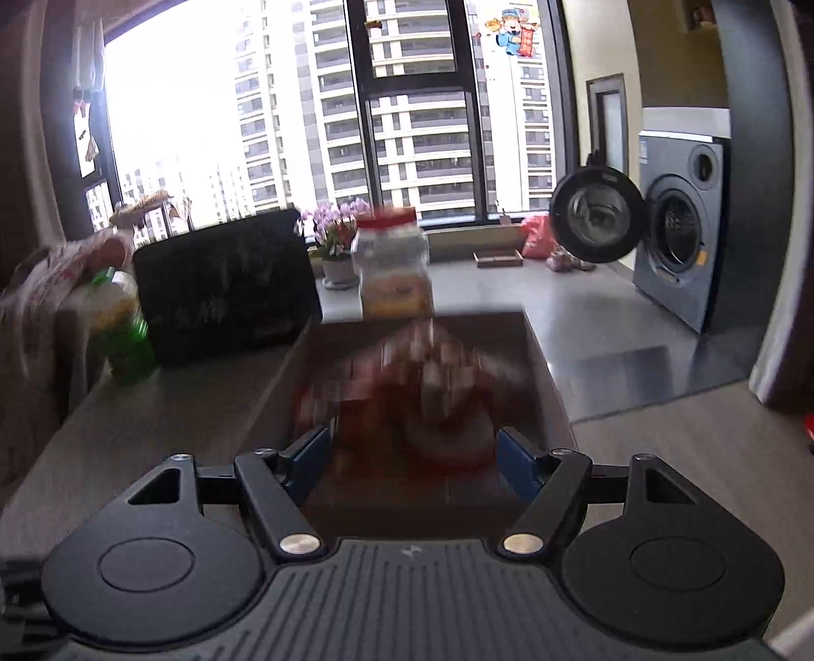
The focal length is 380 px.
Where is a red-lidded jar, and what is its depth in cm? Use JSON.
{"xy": [391, 248], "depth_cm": 37.0}
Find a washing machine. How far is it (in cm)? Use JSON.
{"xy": [600, 214], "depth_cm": 170.3}
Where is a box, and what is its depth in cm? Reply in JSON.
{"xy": [507, 340], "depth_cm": 33.4}
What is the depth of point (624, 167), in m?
1.69
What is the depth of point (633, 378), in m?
1.15
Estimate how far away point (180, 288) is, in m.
0.40
